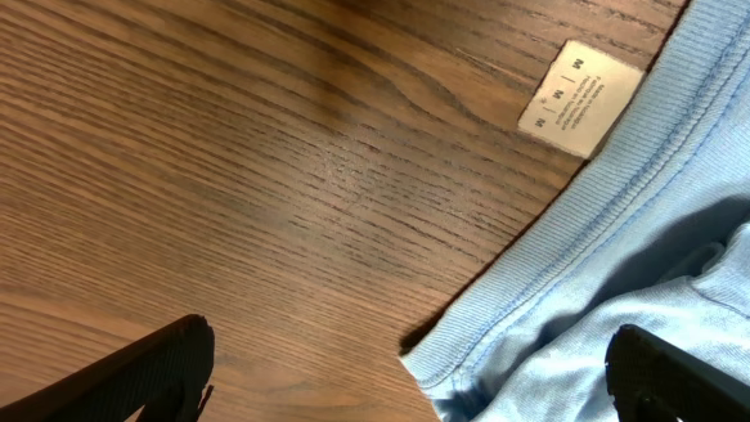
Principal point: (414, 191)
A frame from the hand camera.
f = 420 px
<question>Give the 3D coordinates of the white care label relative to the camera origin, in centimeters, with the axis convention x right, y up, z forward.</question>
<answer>(4.6, 2.8, 10.8)</answer>
